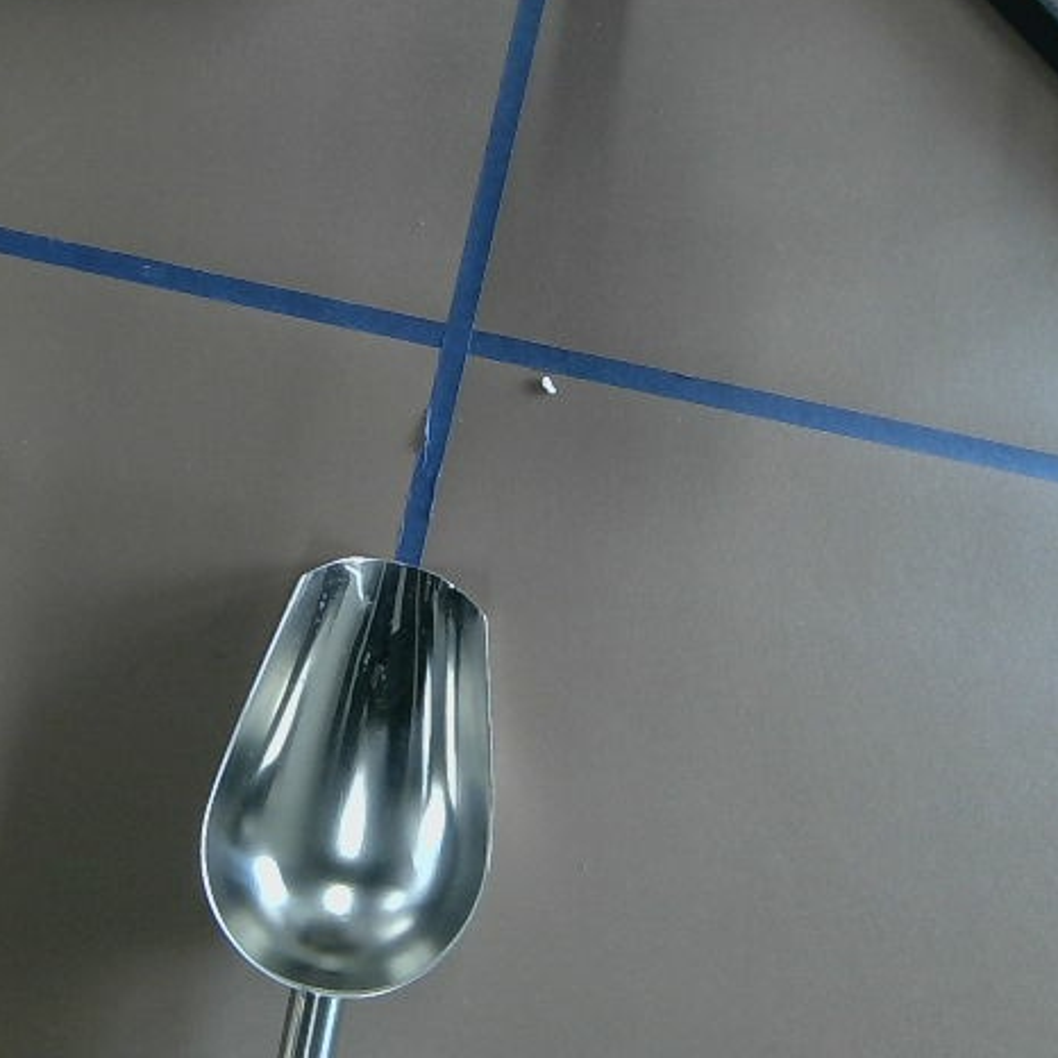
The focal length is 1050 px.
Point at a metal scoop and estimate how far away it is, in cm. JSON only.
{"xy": [348, 820], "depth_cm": 36.8}
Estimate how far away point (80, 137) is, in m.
0.412
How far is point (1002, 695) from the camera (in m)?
0.401
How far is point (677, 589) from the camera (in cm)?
40.2
